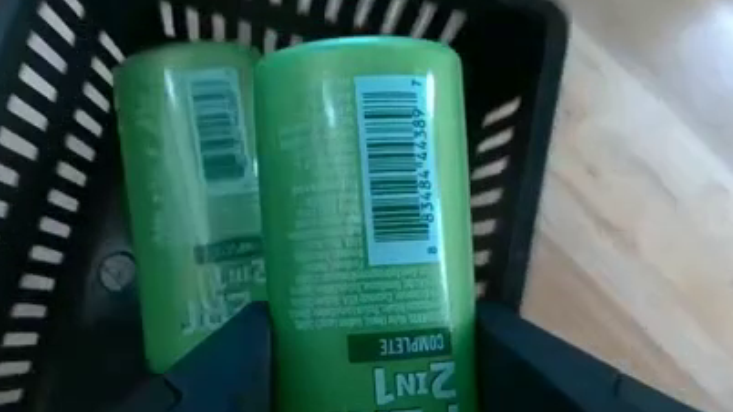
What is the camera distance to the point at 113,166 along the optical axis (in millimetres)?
153

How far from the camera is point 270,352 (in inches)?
3.56

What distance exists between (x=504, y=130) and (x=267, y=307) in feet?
0.219

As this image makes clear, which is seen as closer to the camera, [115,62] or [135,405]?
[135,405]

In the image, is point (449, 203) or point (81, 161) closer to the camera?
point (449, 203)

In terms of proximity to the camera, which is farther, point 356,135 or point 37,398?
point 37,398

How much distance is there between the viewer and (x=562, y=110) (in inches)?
7.24

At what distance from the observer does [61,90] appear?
123mm

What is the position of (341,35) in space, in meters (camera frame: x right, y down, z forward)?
(-0.006, -0.040, 0.141)

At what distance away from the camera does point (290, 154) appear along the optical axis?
0.092 metres

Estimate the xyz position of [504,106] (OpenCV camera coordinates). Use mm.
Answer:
(31, -22, 136)

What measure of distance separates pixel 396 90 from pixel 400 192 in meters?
0.016

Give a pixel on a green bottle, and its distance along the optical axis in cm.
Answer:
(363,239), 8.8 cm

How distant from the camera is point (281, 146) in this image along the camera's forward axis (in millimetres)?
93

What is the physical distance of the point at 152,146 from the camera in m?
0.131

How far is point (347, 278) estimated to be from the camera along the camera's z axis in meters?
0.088

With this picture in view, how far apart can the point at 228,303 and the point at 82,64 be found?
0.063 m

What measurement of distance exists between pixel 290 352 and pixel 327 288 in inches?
0.46
